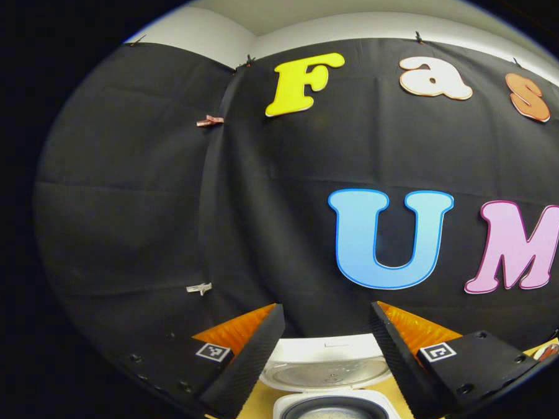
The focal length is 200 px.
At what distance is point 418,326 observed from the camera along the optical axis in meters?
0.076

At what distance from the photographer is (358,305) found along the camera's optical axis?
47.0 centimetres

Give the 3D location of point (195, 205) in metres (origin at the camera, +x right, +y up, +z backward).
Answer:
(-0.330, 0.019, -0.721)

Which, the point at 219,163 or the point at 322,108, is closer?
the point at 322,108

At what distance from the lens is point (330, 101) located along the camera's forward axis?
0.530 meters

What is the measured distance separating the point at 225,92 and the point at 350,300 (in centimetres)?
107.5

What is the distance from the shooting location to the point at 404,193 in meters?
0.417

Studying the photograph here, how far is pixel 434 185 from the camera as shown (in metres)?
0.372

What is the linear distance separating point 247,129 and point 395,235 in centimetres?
64.0

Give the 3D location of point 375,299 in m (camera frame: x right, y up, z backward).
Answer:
(0.251, -0.286, -0.446)

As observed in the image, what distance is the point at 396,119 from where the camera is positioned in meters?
0.419

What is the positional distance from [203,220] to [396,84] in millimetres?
857

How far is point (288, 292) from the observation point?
22.78 inches

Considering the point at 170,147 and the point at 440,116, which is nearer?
the point at 440,116

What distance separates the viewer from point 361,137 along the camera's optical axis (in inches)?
18.73

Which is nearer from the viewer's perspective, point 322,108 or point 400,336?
point 400,336

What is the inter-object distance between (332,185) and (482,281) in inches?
21.17
